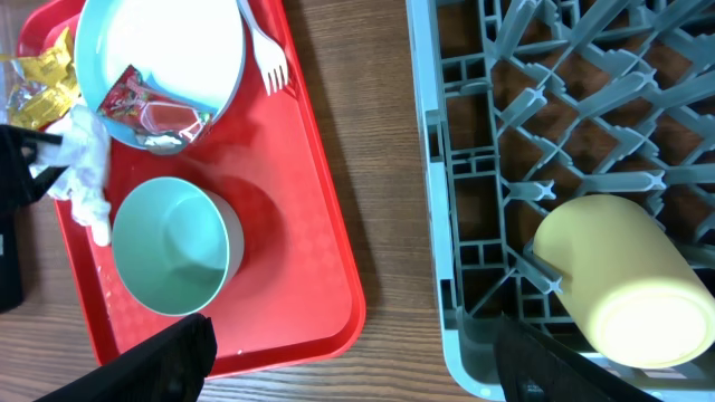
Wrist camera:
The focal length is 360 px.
[request] Tell me the name of whichever is closer to the gripper's fingertips, the yellow wrapper at pixel <48, 68> or the red wrapper at pixel <160, 117>.
[reply] the red wrapper
[request] Right or left — which way should the gripper go to back away from the pale blue plate at pixel <177, 38>?
[reply] right
[request] Looking from the pale blue plate at pixel <177, 38> in the image, is the red wrapper at pixel <160, 117> up or down?
[reply] down
